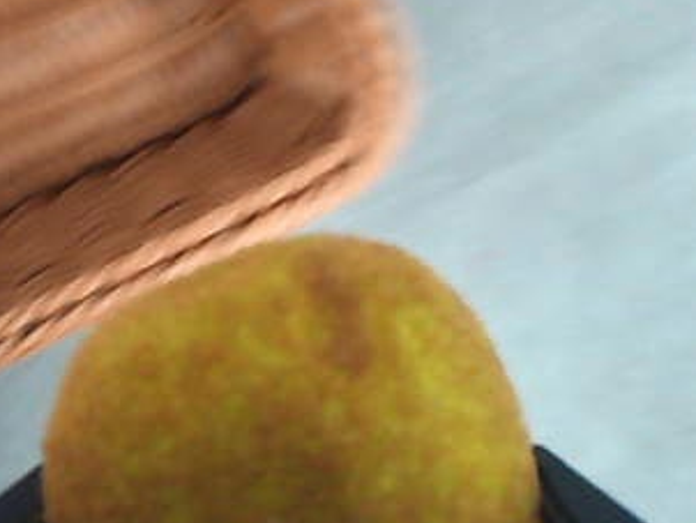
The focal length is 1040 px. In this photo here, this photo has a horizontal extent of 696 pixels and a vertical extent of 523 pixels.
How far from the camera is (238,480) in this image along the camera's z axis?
0.295 feet

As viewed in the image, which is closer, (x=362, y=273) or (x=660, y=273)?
(x=362, y=273)

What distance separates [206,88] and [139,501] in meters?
0.241

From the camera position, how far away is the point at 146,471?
3.64 inches

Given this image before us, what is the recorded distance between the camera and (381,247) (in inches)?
4.30

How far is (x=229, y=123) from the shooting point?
0.308 metres

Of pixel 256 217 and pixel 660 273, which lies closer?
pixel 256 217

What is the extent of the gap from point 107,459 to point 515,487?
3.8 cm

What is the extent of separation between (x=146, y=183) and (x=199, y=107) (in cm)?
3.4

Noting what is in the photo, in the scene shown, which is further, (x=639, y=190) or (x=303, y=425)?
(x=639, y=190)

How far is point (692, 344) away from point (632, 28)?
0.343ft

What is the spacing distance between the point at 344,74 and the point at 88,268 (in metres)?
0.084

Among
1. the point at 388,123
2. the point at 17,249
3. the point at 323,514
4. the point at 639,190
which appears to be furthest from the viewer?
the point at 639,190

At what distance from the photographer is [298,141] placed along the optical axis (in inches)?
10.94

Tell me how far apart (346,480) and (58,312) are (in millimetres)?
195

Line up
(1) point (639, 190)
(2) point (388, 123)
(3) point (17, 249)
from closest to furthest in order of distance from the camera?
(2) point (388, 123) → (3) point (17, 249) → (1) point (639, 190)

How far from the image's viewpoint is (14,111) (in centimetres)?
31.4

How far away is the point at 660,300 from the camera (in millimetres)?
347

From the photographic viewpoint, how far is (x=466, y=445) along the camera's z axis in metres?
0.096

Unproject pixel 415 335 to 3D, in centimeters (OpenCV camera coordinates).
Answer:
(0.6, 0.7, 9.9)

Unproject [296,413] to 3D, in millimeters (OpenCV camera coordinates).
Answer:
(-5, 13, 92)

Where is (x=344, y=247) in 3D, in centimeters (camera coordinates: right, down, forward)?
(0.0, -0.1, 10.7)

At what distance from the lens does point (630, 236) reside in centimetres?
34.4
